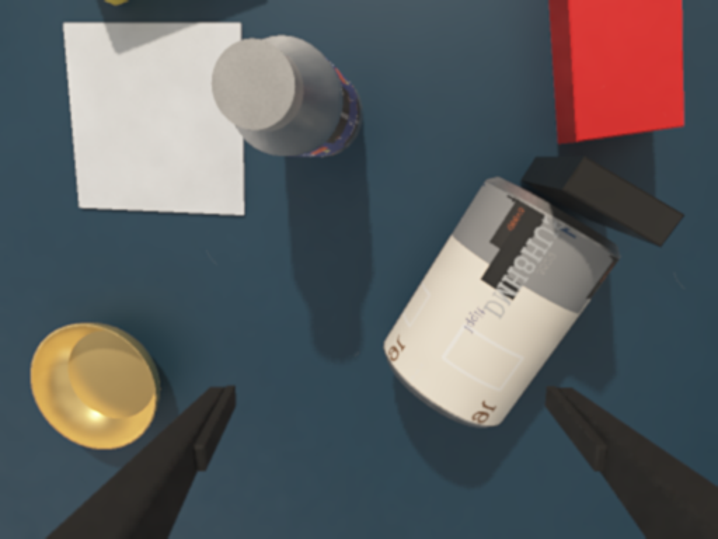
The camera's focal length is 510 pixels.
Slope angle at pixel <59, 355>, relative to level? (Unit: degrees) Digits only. 53
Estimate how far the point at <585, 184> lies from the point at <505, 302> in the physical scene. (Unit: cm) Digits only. 6
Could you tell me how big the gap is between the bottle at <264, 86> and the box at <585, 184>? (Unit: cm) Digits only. 10
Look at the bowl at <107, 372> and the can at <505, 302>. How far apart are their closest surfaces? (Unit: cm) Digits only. 15
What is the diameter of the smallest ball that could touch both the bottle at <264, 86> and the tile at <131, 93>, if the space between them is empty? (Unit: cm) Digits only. 2
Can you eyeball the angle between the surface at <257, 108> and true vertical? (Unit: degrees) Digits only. 90
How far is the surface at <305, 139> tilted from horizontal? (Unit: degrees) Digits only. 66
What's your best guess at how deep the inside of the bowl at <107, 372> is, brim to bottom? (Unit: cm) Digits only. 2
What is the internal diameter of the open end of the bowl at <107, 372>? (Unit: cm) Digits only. 8
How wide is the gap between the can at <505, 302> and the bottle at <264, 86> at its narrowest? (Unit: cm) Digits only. 7
